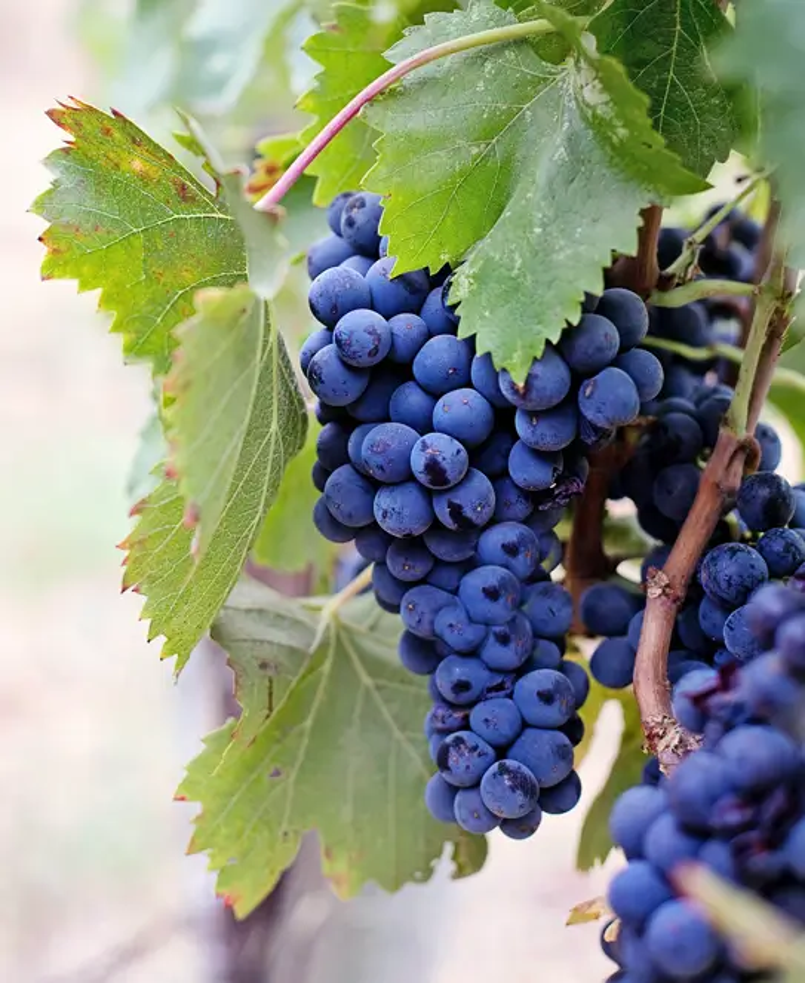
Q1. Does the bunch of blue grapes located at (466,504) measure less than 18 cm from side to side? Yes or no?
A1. yes

